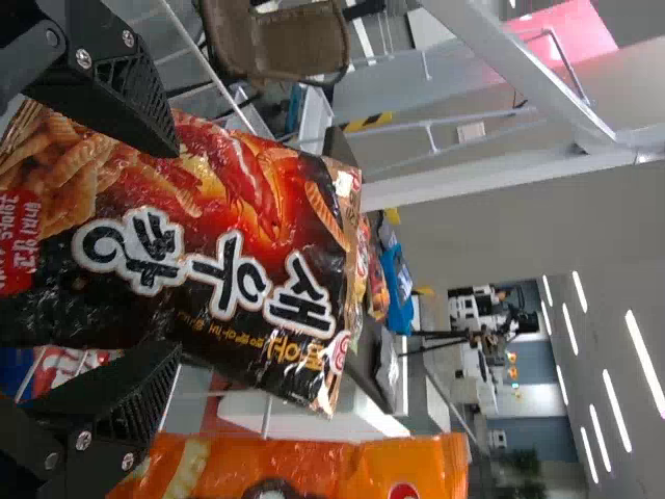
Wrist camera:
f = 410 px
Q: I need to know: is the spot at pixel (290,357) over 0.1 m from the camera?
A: Yes
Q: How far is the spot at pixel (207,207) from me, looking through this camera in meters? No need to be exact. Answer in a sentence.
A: From where the picture was taken, the spot at pixel (207,207) is about 0.2 m away.
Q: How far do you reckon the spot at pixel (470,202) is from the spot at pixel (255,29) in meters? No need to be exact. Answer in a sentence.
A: The 3D distance between the spot at pixel (470,202) and the spot at pixel (255,29) comes to 1.2 m.
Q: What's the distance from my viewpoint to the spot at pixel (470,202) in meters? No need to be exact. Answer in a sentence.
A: The estimated depth of the spot at pixel (470,202) from the camera is 1.8 m.
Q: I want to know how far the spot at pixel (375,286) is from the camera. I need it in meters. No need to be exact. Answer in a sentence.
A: In this image, the depth of the spot at pixel (375,286) is roughly 1.3 m.
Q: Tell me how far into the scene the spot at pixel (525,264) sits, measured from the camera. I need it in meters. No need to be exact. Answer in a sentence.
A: The range from the camera to the spot at pixel (525,264) is 2.1 m.
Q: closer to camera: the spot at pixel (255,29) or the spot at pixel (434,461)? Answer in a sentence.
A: The nearer to the camera, of the spot at pixel (255,29) and the spot at pixel (434,461), is the spot at pixel (434,461).
